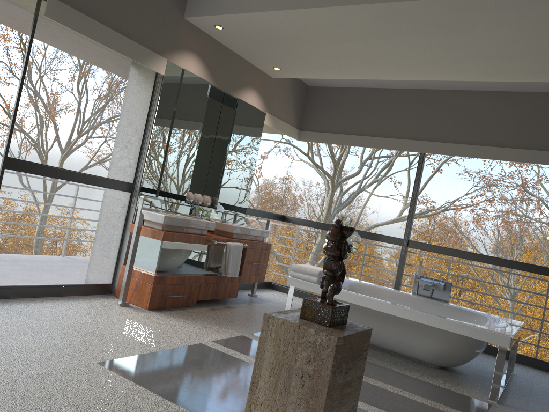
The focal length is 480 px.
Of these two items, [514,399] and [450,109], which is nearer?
[514,399]

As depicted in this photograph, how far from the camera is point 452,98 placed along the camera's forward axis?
585 cm

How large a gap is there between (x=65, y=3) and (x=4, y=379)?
2.75m

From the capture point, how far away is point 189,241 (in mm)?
4549

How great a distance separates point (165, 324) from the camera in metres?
3.87

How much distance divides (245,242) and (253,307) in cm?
73

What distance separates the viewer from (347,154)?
19.0m

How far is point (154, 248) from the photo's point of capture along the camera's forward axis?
4.37 meters

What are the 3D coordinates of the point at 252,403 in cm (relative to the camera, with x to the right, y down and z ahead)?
(-8, 70, 165)

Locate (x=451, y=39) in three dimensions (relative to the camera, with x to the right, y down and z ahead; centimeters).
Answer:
(148, -136, 399)

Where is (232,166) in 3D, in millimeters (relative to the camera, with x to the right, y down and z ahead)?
(-500, -418, 5653)

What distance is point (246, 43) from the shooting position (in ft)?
16.6

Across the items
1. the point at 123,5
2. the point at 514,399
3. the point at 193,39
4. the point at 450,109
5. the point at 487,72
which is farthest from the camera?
the point at 450,109

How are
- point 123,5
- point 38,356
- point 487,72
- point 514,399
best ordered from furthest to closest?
1. point 487,72
2. point 123,5
3. point 514,399
4. point 38,356

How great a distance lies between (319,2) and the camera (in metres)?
3.89

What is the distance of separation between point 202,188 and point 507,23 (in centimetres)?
352

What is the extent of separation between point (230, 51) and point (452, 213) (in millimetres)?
4265

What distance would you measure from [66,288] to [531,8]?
422 centimetres

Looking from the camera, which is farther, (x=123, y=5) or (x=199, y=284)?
(x=199, y=284)

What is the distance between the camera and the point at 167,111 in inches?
184

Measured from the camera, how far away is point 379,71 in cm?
510

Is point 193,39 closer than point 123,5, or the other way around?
point 123,5

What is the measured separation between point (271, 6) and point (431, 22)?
4.47 ft
